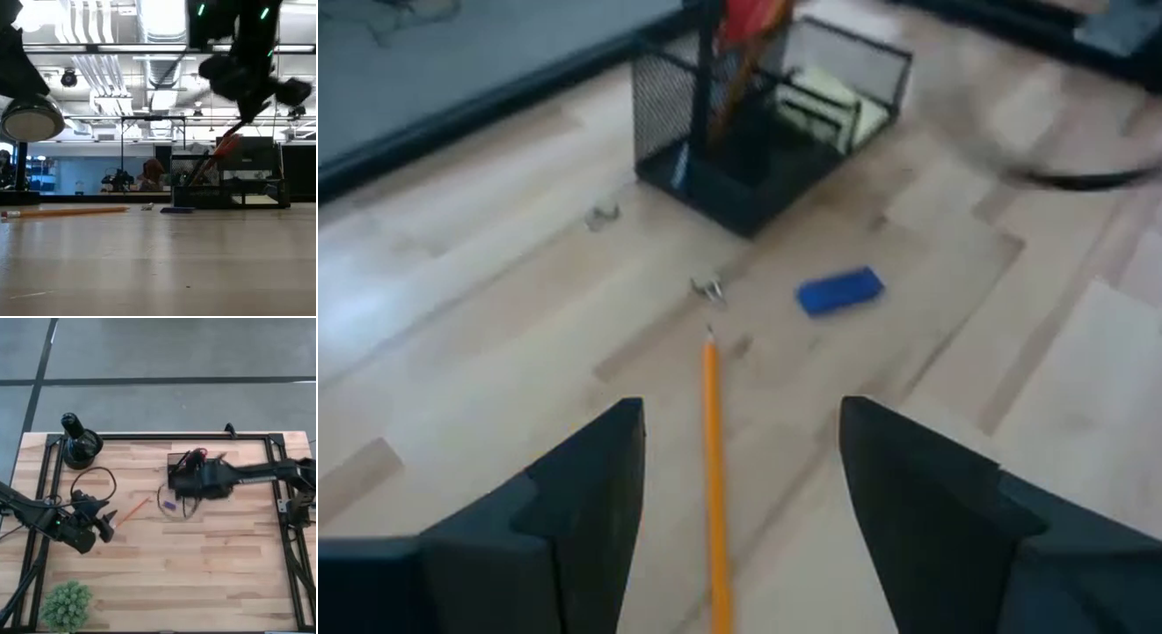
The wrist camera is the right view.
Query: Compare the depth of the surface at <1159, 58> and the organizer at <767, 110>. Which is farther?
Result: The surface at <1159, 58>
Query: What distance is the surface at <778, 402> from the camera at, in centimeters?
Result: 28.6 centimeters
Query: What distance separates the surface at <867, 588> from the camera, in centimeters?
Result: 23.1 centimeters
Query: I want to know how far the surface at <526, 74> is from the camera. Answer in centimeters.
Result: 45.0 centimeters
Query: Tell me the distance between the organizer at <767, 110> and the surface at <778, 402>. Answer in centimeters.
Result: 24.8 centimeters
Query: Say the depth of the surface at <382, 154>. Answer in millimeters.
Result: 364 millimeters
